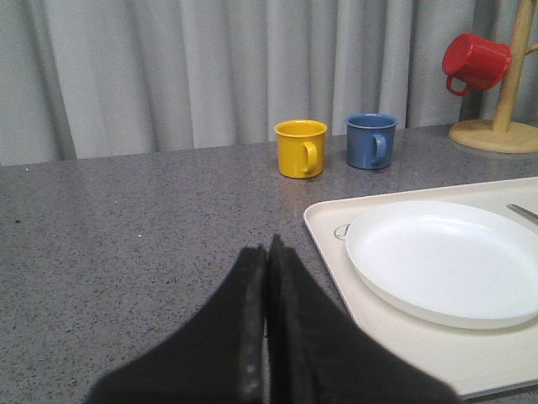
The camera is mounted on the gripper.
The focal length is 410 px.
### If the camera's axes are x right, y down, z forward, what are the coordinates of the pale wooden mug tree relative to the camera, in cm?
(38.7, -8.0, 69.4)

